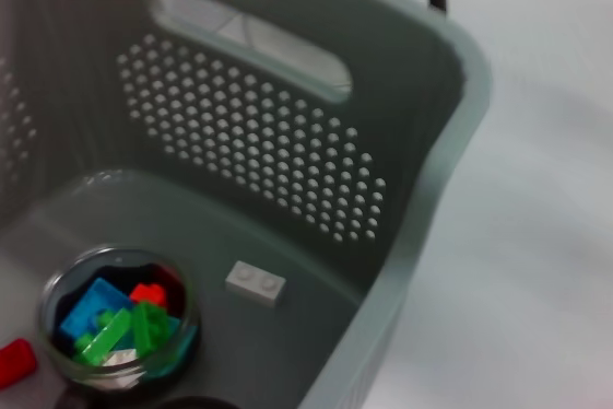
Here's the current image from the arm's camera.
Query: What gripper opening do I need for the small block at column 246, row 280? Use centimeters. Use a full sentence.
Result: To fit around the small block at column 246, row 280, the fingers should spread 1.8 cm.
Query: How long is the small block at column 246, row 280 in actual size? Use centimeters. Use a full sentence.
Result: Judging from the image, the small block at column 246, row 280 is about 3.2 cm long.
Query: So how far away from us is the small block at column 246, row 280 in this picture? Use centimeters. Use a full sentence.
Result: The small block at column 246, row 280 has a depth from the camera of 38.2 cm.
